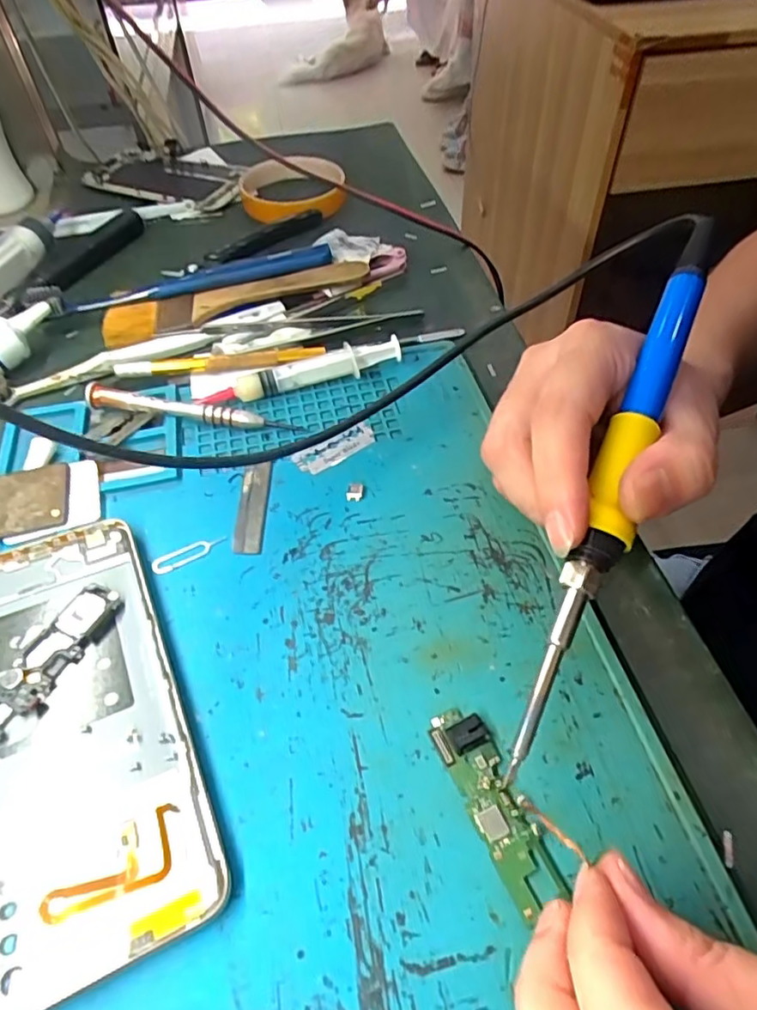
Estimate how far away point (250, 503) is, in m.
0.27
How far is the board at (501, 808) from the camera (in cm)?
19.1
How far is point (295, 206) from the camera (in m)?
0.45
